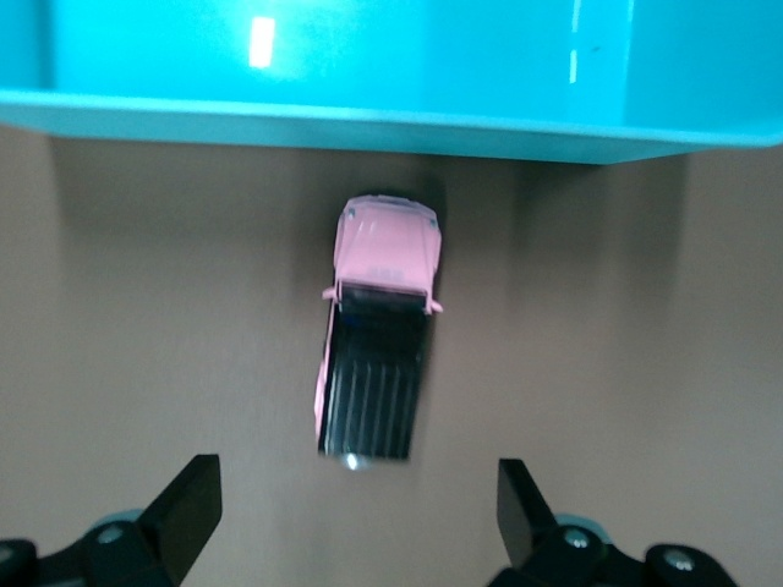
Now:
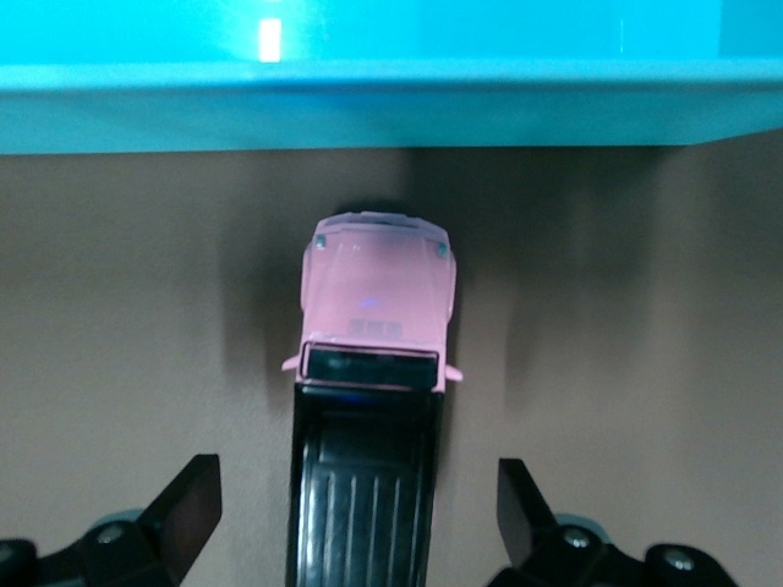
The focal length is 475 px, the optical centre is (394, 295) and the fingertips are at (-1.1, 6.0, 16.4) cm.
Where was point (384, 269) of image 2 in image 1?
[393, 235]
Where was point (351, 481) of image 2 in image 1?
[367, 367]
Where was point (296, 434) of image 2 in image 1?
[333, 337]
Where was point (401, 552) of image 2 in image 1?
[398, 416]
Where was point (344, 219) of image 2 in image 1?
[366, 199]
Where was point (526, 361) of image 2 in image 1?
[486, 307]
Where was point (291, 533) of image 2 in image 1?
[328, 403]
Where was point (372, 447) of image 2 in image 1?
[384, 344]
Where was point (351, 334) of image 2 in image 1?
[370, 276]
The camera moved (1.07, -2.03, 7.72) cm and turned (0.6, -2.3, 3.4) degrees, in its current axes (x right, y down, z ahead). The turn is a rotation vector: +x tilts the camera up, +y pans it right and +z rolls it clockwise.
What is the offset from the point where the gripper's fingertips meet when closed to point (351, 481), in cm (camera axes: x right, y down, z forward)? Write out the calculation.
Match in image 1: (367, 367)
Lens distortion: small
Corrected for the turn = (367, 367) rotated by (-0.6, 2.3, -3.4) degrees = (391, 373)
Shift in y = 373 - 481 = -108 px
Pixels from centre = 373 - 295 = 78 px
Depth = (focal length · move down - pixels from centre · move ahead) / shift = (475 · (-2.03) - 78 · 7.72) / (-108) = (-964.25 - 602.16) / (-108) = -1566.41 / (-108) = 14.5 cm
Right of the camera = (x - centre x) · depth / focal length = (351 - 394) · 14.5 / 475 = -1.3 cm
Down from the camera = (y - centre y) · depth / focal length = (481 - 295) · 14.5 / 475 = 5.7 cm
Offset = (right, down, depth) - fingertips = (-1.3, 5.7, 14.5) - (-1.1, 6.0, 16.4) = (-0.2, -0.3, -1.9) cm
Between the fingers? yes
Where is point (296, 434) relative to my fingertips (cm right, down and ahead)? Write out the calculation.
Match in image 1: (333, 337)
Lens distortion: small
Corrected for the turn = (333, 337) rotated by (-0.6, 2.3, -3.4) degrees = (355, 345)
Shift in y = 345 - 434 = -89 px
Pixels from centre = 345 - 295 = 50 px
Depth = (focal length · move down - pixels from centre · move ahead) / shift = (475 · (-2.03) - 50 · 7.72) / (-89) = (-964.25 - 386) / (-89) = -1350.25 / (-89) = 15.2 cm
Right of the camera = (x - centre x) · depth / focal length = (296 - 394) · 15.2 / 475 = -3.1 cm
Down from the camera = (y - centre y) · depth / focal length = (434 - 295) · 15.2 / 475 = 4.4 cm
Offset = (right, down, depth) - fingertips = (-3.1, 4.4, 15.2) - (-1.1, 6.0, 16.4) = (-2.0, -1.6, -1.2) cm
Between the fingers? maybe
